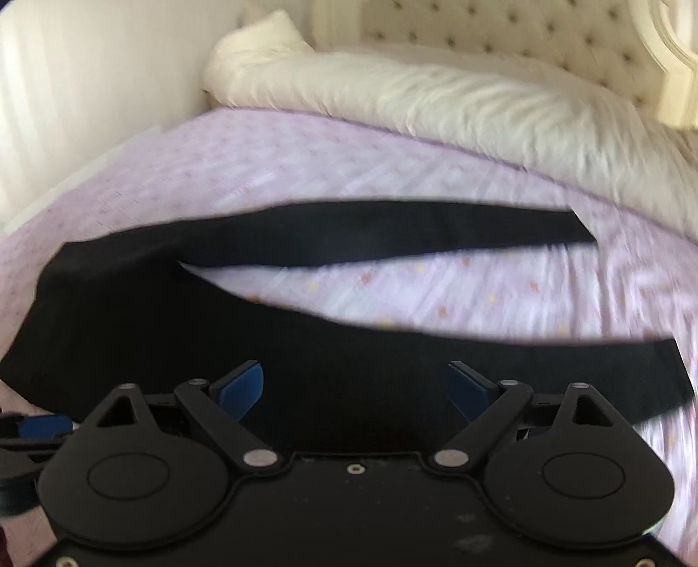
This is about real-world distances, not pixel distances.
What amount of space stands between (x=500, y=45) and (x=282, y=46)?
2.608 ft

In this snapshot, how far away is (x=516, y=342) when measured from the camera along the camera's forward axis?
259mm

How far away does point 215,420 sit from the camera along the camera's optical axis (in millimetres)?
68

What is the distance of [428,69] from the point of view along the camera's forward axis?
595 millimetres

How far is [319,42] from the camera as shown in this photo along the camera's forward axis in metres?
1.240

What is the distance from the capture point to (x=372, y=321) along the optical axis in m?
0.286

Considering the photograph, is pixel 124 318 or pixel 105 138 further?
pixel 105 138

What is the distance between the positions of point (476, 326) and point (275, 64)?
2.873ft

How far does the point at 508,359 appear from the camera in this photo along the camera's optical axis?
247 mm

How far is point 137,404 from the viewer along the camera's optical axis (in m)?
0.069

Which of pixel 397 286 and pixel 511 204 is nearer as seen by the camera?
pixel 397 286

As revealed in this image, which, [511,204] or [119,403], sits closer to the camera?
[119,403]

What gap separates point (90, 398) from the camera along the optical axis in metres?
0.214

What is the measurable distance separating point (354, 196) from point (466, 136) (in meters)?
0.274

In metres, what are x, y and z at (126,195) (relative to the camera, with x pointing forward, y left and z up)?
(0.488, 0.436, 0.178)

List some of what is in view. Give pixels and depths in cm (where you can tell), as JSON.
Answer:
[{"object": "rumpled cream duvet", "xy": [436, 114], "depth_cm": 53.9}, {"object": "pale wall", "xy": [87, 87]}]

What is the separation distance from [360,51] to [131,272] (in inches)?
47.62

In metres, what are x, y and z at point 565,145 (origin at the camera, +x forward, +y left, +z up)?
(0.432, -0.362, 0.246)
